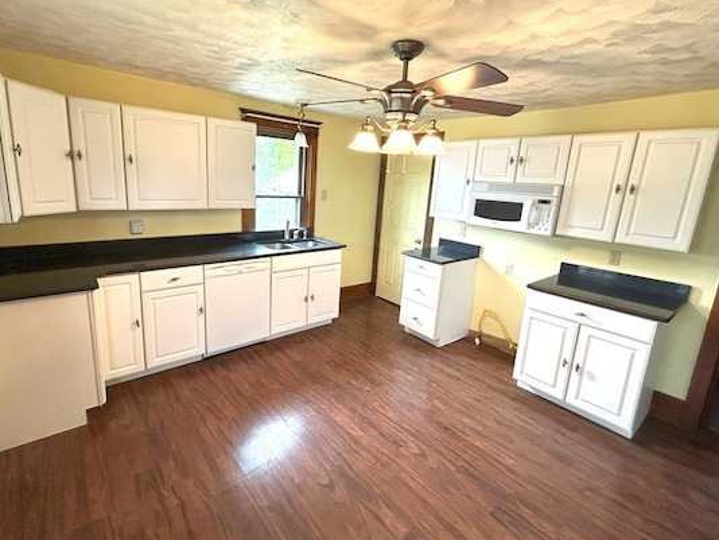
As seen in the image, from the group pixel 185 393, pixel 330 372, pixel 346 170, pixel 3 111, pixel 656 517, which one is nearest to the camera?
pixel 3 111

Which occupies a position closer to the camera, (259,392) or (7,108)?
(7,108)

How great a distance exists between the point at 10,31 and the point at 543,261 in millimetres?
4090

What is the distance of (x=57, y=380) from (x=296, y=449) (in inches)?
58.5

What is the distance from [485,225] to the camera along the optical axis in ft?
10.6

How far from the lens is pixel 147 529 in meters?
1.53

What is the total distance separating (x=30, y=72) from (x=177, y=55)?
1075mm

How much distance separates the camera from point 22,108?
1.72 metres

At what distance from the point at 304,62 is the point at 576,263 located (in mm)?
2701

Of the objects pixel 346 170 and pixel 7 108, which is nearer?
pixel 7 108

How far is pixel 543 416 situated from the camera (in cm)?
263

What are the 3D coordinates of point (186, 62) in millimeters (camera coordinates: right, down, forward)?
(-1146, -1368, 2092)

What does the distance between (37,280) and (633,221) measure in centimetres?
395

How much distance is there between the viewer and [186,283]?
2.58m

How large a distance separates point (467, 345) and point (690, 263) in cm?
181

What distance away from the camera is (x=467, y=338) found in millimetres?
3805

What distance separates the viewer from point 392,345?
350 cm

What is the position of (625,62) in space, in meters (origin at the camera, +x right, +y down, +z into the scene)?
(1.38, -1.10, 1.85)

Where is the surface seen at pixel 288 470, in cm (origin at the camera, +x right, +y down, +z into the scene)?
(-40, 111, 192)

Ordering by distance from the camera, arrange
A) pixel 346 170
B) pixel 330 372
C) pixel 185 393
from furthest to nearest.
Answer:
1. pixel 346 170
2. pixel 330 372
3. pixel 185 393

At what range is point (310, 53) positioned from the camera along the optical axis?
1.84 m

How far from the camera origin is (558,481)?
6.81ft

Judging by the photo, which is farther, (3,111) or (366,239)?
(366,239)
